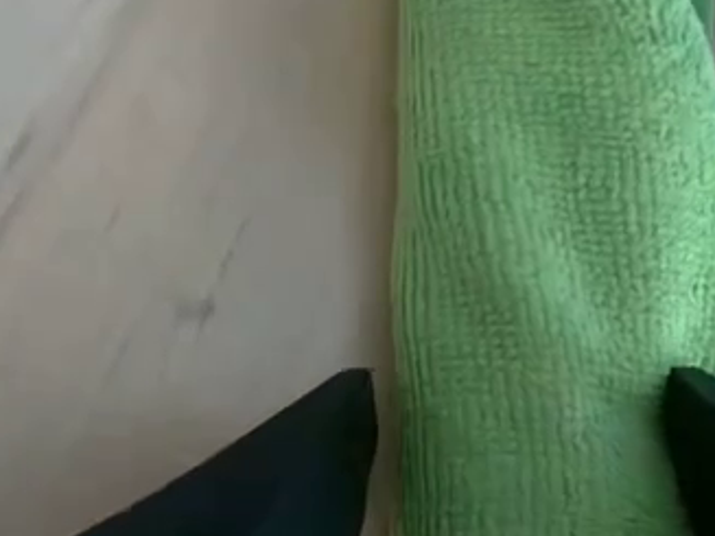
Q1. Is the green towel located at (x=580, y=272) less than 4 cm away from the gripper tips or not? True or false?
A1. true

